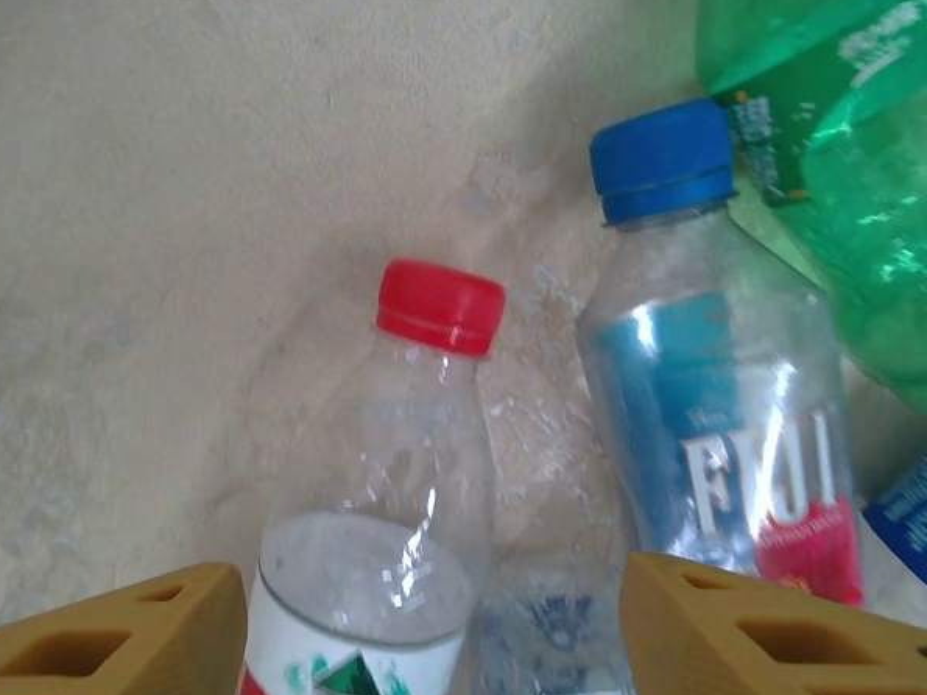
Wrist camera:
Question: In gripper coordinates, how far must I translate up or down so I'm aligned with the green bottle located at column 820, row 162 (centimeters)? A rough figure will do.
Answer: up 5 centimeters

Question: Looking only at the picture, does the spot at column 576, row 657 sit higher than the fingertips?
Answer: no

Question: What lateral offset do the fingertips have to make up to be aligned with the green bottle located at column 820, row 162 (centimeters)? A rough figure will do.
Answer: right 8 centimeters

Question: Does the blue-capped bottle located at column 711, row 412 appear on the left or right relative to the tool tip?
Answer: right

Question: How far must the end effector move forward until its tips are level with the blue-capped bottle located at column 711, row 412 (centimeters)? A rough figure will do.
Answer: 4 centimeters

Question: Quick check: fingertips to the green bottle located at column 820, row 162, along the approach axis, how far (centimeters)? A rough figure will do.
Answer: 6 centimeters

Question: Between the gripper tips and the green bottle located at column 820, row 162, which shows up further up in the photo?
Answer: the green bottle located at column 820, row 162

